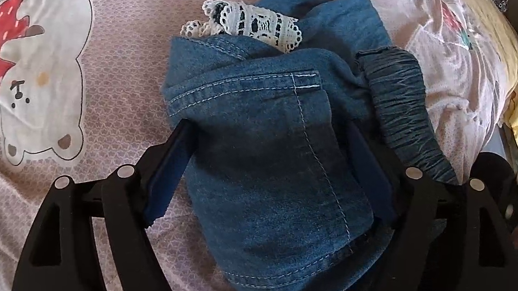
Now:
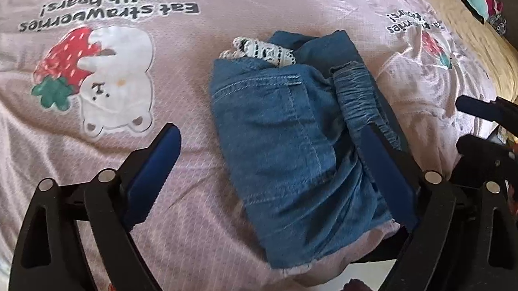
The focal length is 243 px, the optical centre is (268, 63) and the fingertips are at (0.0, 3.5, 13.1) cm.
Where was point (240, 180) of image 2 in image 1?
[219, 250]
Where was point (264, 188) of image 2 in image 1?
[257, 272]
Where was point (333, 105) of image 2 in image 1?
[367, 121]
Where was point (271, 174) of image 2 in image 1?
[269, 252]
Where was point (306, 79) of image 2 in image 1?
[326, 78]
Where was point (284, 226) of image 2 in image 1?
out of view
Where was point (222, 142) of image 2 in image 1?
[188, 180]
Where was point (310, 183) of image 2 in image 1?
[332, 259]
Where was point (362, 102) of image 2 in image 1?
[413, 118]
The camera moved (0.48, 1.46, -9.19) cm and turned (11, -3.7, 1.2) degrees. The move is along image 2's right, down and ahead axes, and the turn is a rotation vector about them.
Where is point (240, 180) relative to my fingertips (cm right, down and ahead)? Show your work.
Same point in image 1: (219, 250)
Lens distortion: too large to triangulate
Depth by eye ≈ 16.0 cm
Right of the camera ≈ -2.0 cm
Down from the camera ≈ 8.5 cm
Offset = (right, down, depth) − fingertips = (-2.0, 8.5, 16.0) − (0.0, 3.5, 13.1) = (-2.0, 5.0, 2.9) cm
Between the fingers? no
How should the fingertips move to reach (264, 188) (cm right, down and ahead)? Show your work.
Same point in image 1: (257, 272)
Lens distortion: too large to triangulate
Depth by eye ≈ 14.7 cm
Right of the camera ≈ -0.3 cm
Down from the camera ≈ 8.4 cm
Offset = (right, down, depth) − fingertips = (-0.3, 8.4, 14.7) − (0.0, 3.5, 13.1) = (-0.3, 4.9, 1.6) cm
Between the fingers? no
